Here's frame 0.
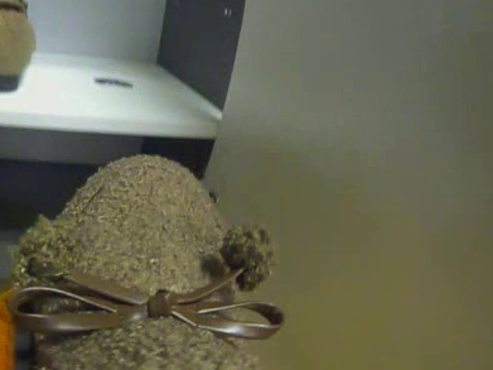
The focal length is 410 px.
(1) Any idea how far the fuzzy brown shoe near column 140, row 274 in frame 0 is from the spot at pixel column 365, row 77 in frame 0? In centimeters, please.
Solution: 19.0 centimeters.
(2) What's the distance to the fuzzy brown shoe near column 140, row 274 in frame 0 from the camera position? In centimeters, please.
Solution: 12.3 centimeters.
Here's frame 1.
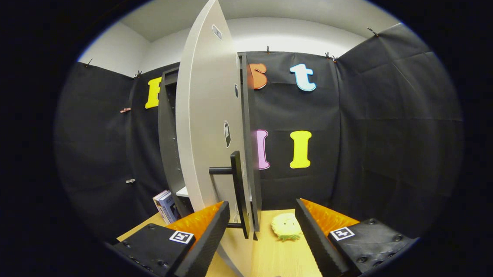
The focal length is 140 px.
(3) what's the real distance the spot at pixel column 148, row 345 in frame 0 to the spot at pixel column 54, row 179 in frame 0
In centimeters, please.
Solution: 50.8 centimeters.
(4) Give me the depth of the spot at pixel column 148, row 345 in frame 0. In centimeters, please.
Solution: 9.9 centimeters.
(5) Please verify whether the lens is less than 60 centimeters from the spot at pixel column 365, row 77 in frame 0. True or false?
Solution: True.
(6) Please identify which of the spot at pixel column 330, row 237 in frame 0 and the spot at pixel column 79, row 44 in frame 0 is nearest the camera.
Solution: The spot at pixel column 330, row 237 in frame 0.
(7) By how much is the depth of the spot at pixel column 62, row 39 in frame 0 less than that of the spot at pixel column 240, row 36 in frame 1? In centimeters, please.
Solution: 39.0 centimeters.
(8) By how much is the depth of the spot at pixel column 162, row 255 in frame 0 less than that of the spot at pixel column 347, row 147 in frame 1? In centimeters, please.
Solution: 67.2 centimeters.
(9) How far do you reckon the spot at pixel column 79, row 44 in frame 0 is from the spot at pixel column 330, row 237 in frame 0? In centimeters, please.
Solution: 45.8 centimeters.
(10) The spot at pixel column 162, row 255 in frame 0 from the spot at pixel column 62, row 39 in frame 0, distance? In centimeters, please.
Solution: 49.8 centimeters.
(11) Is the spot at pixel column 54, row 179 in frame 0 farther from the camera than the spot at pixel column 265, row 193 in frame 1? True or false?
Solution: False.
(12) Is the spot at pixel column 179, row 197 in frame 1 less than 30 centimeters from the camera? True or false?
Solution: False.
